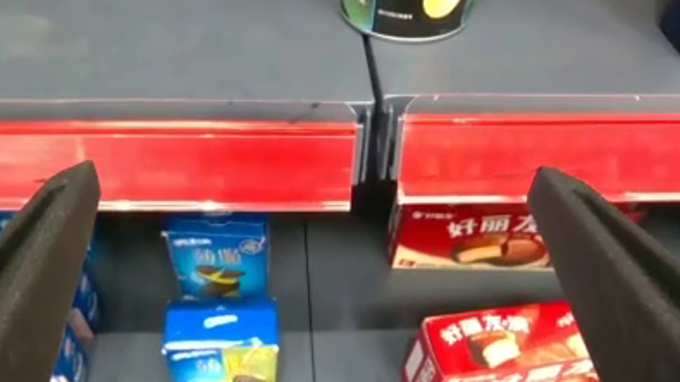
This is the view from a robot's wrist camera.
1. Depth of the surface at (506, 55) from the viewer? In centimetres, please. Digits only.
26.8
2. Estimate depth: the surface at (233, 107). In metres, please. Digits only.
0.237
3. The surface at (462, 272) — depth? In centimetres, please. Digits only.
68.1
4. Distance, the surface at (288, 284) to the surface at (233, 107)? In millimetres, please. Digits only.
437
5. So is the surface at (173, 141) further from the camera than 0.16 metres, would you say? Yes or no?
Yes
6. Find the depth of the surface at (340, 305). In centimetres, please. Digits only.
64.2
